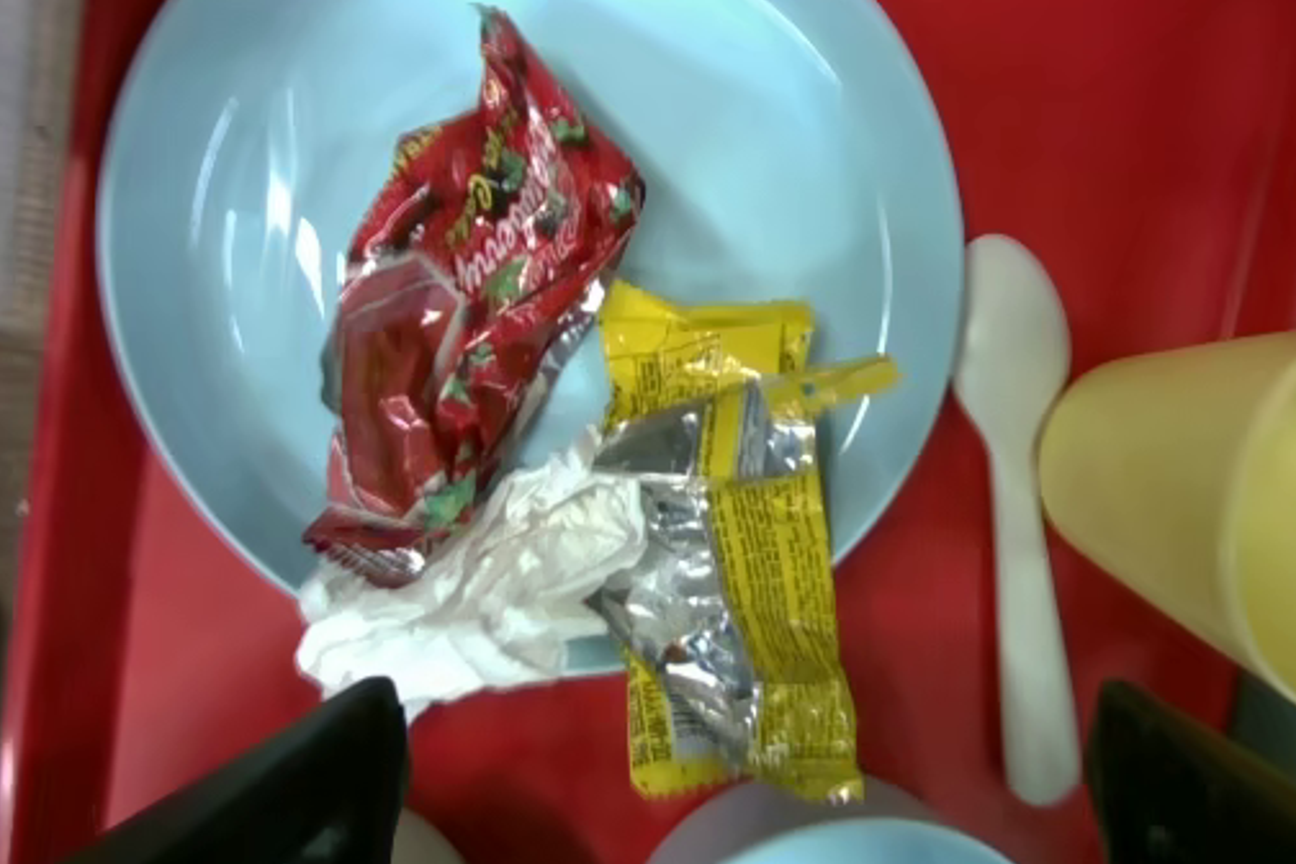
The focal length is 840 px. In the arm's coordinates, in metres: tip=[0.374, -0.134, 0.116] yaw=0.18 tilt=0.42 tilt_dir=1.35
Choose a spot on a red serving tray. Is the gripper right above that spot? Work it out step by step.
Red serving tray: pixel (1150, 88)
Where the gripper would land: (677, 547)
Gap right in the picture ≈ 0.129 m
Gap up in the picture ≈ 0.118 m
Picture right, in the arm's axes = (cos(yaw), sin(yaw)) = (cos(0.18), sin(0.18)) = (0.984, 0.179)
Picture up, in the arm's axes = (-sin(yaw), cos(yaw)) = (-0.179, 0.984)
Move = gap right * picture right + gap up * picture up = 0.129 * (0.984, 0.179) + 0.118 * (-0.179, 0.984) = (0.106, 0.139) m
Goal = tip + move = (0.374, -0.134) + (0.106, 0.139) = (0.480, 0.005) m
Length of the move = sqrt(0.106^2 + 0.139^2) = 0.175 m
Lined up (within 0.02 m)? 0.175 >= 0.02, so no
